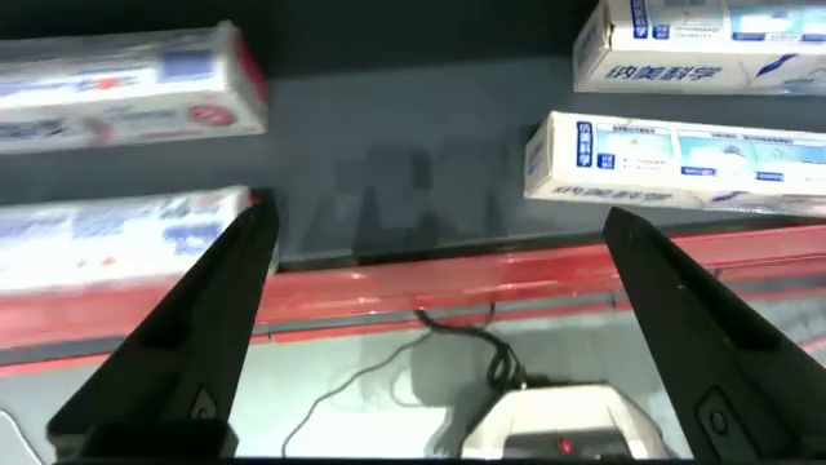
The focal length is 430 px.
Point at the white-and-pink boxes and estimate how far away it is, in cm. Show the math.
Position in the image: (123, 84)
Endpoints: (126, 34), (135, 142)
Size in the image = sqrt((135 - 126)^2 + (142 - 34)^2) = 108 px
Physical size: about 6.8 cm
Depth = focal length * physical size / size in the image = 430 * 6.8 / 108 = 27.1 cm
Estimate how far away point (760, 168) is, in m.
0.23
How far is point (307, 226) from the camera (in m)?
0.29
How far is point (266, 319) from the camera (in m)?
0.29
